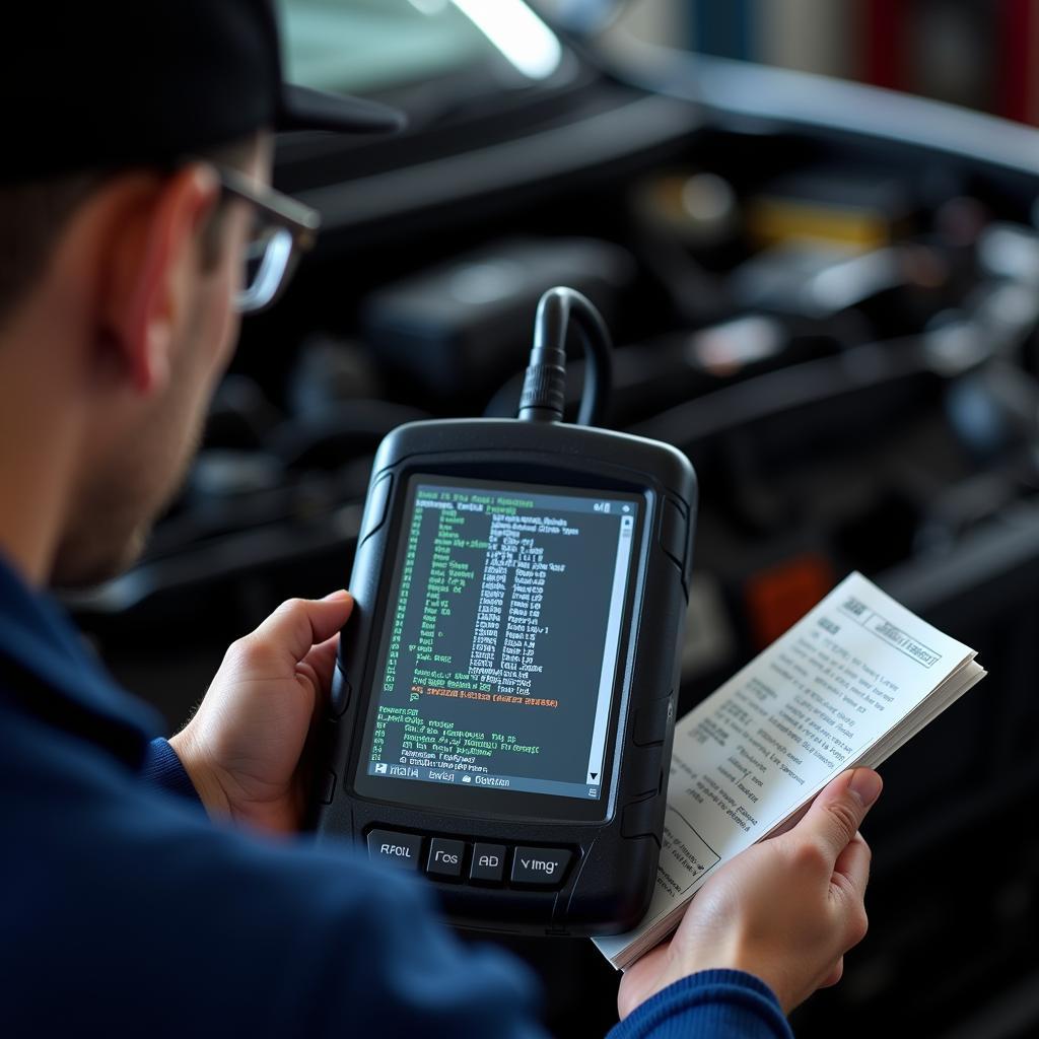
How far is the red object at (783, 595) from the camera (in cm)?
138.3
